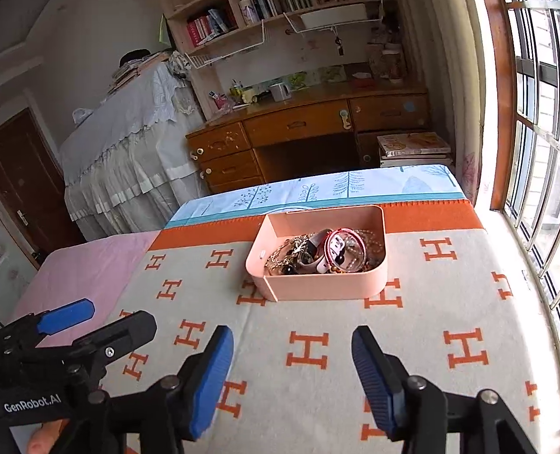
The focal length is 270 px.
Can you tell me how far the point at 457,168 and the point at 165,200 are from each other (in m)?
1.464

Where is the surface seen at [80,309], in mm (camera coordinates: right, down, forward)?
(-175, 64, 171)

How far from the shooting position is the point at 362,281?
0.271 meters

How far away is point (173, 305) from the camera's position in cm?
38.7

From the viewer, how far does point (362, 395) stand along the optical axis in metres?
0.201

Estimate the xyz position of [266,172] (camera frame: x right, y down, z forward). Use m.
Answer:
(-0.074, -0.288, 1.354)

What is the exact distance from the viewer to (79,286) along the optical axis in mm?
835

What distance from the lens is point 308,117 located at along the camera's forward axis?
1.082 meters

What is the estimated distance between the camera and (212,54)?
4.482 ft

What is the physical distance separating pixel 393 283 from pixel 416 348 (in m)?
0.092

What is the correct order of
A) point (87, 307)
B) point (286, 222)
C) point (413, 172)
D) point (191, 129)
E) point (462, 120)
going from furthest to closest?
1. point (191, 129)
2. point (462, 120)
3. point (413, 172)
4. point (286, 222)
5. point (87, 307)

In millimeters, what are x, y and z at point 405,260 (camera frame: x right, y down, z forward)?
(164, 41, 314)

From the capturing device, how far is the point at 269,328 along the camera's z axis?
0.983 feet

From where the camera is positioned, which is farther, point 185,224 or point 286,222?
point 185,224

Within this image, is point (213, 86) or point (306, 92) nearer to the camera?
point (306, 92)

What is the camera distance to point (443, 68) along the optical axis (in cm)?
66.8

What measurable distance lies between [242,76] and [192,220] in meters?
1.318

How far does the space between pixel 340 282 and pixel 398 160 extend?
2.271 feet

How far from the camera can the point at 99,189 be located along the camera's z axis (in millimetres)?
1557

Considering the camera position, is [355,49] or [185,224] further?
[355,49]

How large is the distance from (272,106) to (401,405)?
4.142ft

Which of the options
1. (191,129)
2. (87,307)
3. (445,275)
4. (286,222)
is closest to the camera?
(87,307)

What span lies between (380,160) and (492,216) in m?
0.488
